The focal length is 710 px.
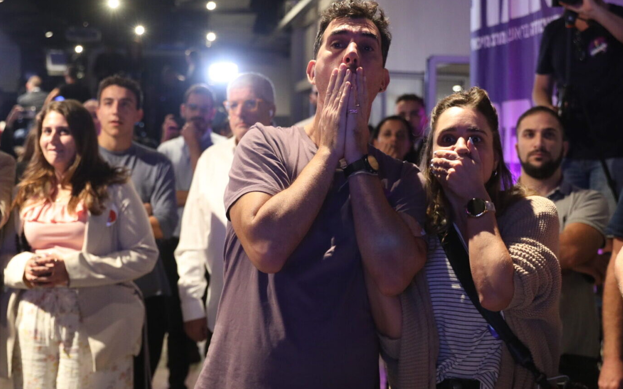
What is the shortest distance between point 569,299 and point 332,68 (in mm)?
1548

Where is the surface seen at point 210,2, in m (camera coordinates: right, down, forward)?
(-2.31, -4.41, 15.99)

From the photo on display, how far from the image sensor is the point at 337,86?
1.54 metres

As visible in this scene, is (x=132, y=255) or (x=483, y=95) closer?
(x=483, y=95)

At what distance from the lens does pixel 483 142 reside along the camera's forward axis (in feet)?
6.11

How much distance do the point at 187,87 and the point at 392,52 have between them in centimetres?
322

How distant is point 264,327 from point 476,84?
276 cm

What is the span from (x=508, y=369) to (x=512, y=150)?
1.97 metres

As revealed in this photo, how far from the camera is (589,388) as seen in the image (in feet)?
8.64

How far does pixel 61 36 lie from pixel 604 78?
16824 mm

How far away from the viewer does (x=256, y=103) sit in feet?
10.5

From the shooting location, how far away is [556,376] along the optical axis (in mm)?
1755

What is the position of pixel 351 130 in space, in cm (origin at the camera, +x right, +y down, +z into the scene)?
(9, -14, 153)

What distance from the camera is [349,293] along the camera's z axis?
1546 mm

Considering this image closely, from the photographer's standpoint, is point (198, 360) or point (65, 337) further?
point (198, 360)

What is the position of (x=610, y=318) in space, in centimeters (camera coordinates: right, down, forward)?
(98, 41, 236)

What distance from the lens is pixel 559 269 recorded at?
1.81 m

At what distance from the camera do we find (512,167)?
350 centimetres

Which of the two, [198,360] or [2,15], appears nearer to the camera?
[198,360]

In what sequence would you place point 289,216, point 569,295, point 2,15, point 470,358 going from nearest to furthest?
point 289,216
point 470,358
point 569,295
point 2,15

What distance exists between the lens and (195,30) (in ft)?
64.0

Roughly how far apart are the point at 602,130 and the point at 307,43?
1280 centimetres

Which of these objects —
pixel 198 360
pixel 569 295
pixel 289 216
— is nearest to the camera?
pixel 289 216
